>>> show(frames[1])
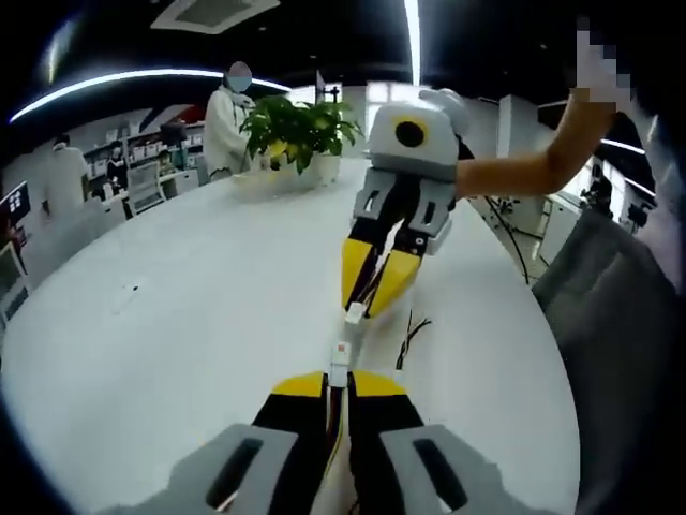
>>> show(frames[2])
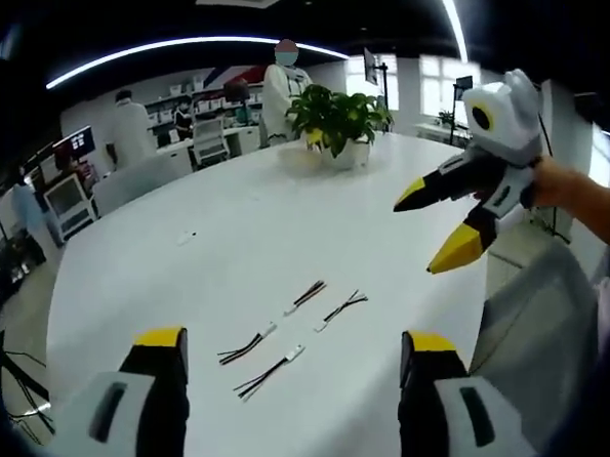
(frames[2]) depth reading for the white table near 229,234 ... 0.48m
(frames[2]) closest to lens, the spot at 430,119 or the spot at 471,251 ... The spot at 471,251
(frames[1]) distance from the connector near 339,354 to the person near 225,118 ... 1.50m
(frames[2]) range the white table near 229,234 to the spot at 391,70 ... 6.07m
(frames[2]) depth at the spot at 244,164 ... 1.00m
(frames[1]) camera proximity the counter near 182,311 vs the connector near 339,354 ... The connector
